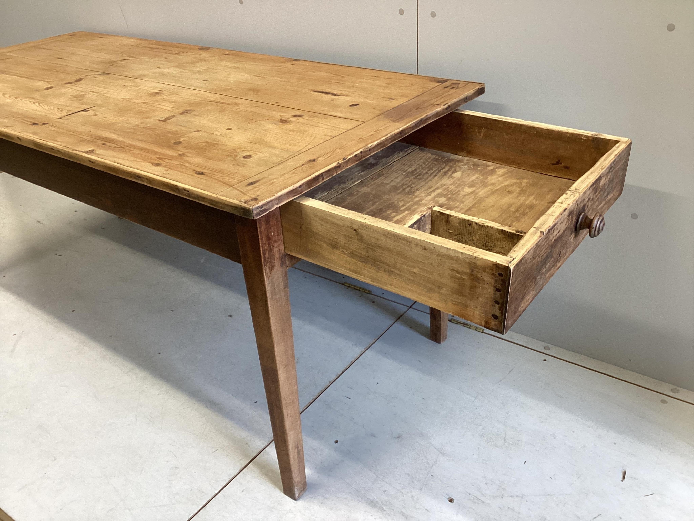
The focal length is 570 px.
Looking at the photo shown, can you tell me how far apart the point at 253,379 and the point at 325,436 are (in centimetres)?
31

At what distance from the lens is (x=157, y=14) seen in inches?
85.6

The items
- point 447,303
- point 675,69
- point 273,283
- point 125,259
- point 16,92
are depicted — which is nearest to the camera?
point 447,303

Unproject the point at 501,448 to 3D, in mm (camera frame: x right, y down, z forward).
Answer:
(378, 461, 1396)

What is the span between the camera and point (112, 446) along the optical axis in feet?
4.81

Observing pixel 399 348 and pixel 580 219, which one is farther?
pixel 399 348

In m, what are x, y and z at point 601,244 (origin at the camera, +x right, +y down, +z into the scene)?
(0.67, -0.04, 1.50)

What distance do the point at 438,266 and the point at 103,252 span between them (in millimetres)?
1884

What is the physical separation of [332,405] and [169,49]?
1253 millimetres

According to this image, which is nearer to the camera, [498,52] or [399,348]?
[498,52]

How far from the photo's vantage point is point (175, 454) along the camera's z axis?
4.72 ft

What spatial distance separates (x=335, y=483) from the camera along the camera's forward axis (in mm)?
1349

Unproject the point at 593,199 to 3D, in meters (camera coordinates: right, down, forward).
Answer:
(0.44, -0.11, 1.02)

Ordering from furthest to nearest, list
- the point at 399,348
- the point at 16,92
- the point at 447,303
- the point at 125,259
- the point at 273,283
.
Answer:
the point at 125,259 → the point at 399,348 → the point at 16,92 → the point at 273,283 → the point at 447,303

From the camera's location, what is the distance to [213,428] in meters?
1.52

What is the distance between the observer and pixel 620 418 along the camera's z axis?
1.46 meters

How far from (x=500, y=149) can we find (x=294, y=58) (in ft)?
2.62

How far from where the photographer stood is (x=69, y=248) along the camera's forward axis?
2.38 m

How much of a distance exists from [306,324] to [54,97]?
97cm

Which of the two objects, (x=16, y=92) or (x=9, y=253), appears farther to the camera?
(x=9, y=253)

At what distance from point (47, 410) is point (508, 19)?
160 cm

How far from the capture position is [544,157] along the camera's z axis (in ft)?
4.09

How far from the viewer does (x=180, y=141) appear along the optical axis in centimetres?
113
